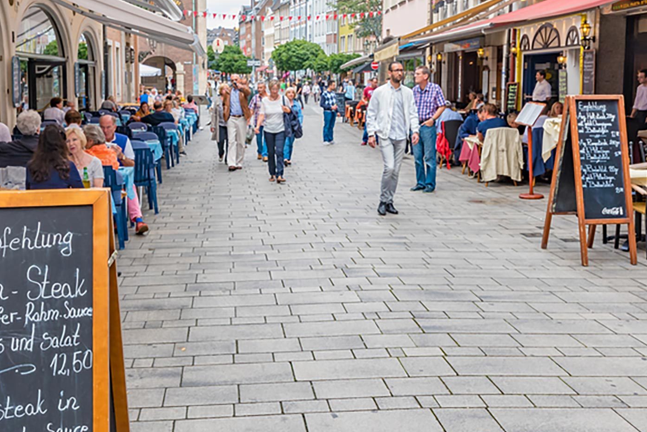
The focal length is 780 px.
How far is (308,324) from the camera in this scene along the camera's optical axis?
5.33 meters

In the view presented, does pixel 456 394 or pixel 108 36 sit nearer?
pixel 456 394

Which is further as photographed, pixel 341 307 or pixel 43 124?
pixel 43 124

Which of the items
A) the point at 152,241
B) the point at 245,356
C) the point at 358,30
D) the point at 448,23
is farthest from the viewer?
the point at 358,30

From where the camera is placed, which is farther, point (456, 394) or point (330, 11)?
point (330, 11)

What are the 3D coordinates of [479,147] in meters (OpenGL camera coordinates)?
(2.54, 1.13, -13.00)

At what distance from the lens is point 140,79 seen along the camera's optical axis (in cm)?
3708

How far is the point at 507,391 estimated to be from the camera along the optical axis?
4.27 meters

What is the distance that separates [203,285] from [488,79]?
55.6 feet

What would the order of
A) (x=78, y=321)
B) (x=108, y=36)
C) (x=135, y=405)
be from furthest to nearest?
(x=108, y=36)
(x=135, y=405)
(x=78, y=321)

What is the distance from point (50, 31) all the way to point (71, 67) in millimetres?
1113

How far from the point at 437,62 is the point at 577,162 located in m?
20.2

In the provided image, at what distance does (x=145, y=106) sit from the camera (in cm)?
1835

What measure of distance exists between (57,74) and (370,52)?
98.1 feet

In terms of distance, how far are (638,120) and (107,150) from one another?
30.5 feet

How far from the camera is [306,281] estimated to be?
21.0 feet

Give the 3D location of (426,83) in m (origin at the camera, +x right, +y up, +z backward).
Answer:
(1.57, 2.04, -12.05)

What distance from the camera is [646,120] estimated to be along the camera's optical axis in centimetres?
1318

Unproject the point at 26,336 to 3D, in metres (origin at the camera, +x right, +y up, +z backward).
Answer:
(-0.90, -0.36, -2.32)

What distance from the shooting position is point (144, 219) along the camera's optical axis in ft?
30.2

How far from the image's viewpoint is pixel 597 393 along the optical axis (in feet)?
14.1

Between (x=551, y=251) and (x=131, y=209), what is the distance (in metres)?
4.22

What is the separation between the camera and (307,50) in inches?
2715
